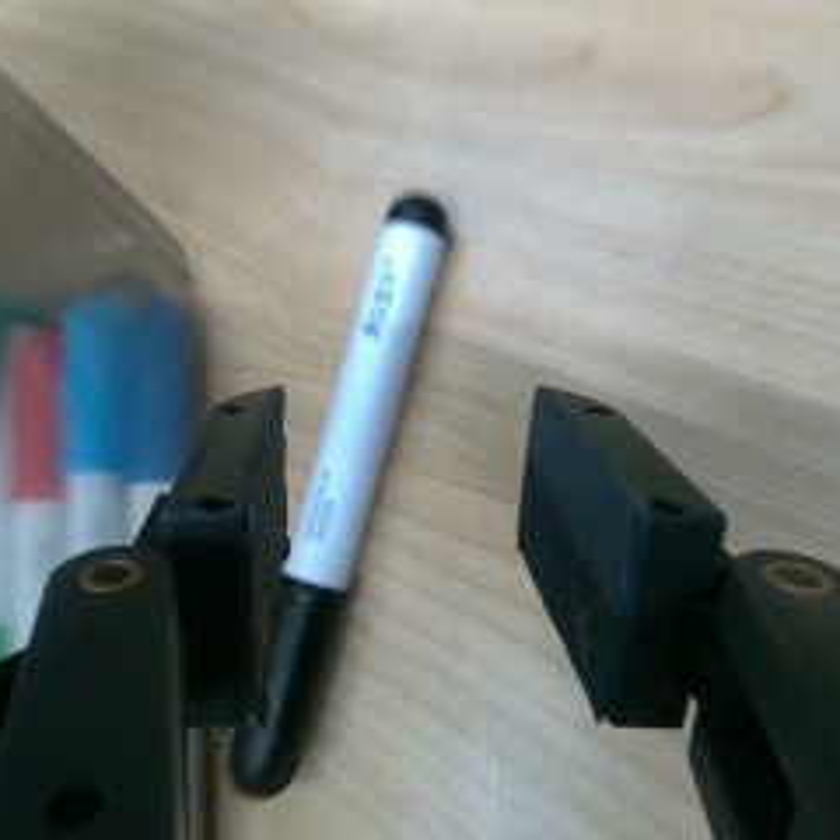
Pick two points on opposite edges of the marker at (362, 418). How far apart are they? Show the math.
Real size ≈ 13.3 cm
Edge pixels: (257, 791), (425, 198)
Apparent size = √((425 - 257)² + (791 - 198)²) = 616 px
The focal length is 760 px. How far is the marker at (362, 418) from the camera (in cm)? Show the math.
Distance = focal length × real size / apparent size = 760 × 13.3 / 616 = 16.4 cm
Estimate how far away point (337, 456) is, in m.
0.164
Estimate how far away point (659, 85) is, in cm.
16.6
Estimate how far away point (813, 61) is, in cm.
15.4
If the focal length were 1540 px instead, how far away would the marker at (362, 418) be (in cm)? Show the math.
Distance = focal length × real size / apparent size = 1540 × 13.3 / 616 = 33.2 cm
